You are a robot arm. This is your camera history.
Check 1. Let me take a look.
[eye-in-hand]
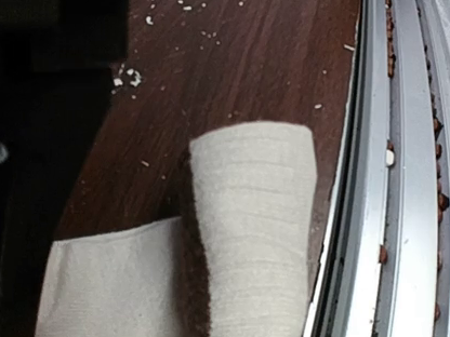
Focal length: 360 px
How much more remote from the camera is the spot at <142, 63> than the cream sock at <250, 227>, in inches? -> 3.1 in
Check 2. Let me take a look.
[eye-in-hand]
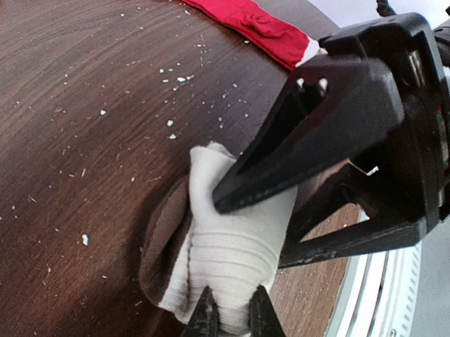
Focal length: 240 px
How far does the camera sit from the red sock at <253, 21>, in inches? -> 8.3 in
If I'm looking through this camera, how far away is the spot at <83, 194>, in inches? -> 4.0 in
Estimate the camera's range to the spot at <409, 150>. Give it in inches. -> 2.7 in
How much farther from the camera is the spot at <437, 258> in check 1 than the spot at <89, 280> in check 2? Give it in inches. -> 1.9 in
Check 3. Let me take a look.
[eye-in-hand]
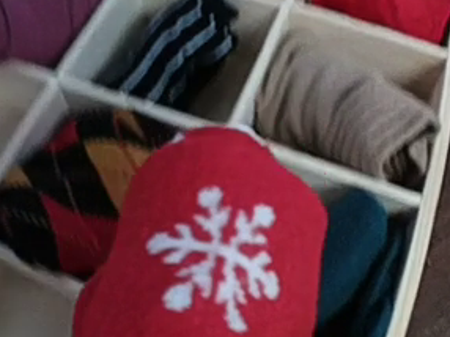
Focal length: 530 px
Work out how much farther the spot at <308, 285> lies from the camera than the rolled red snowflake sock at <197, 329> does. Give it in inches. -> 1.0 in
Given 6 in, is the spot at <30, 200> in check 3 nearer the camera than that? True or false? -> false
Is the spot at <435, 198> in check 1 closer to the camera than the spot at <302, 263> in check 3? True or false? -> false
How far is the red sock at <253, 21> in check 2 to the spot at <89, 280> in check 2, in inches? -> 10.1 in
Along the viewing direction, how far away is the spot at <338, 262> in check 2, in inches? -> 6.2 in
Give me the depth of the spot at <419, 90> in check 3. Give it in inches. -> 10.0 in
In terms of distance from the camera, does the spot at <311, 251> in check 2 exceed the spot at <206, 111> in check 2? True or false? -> false
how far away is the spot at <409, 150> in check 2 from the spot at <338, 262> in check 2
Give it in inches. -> 4.6 in
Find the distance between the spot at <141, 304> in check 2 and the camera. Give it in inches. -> 3.7 in
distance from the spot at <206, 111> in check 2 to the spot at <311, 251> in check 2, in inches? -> 4.3 in
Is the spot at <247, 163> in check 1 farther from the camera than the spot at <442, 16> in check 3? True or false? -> false
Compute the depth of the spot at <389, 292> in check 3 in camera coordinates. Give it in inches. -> 7.7 in
